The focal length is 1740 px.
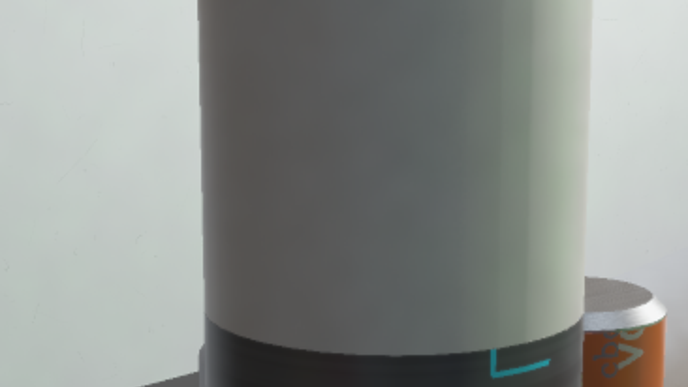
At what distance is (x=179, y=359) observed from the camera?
3.784ft

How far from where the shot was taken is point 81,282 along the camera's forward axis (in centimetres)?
107.2

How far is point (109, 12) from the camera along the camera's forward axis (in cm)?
106.8

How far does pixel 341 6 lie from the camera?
13.82 inches
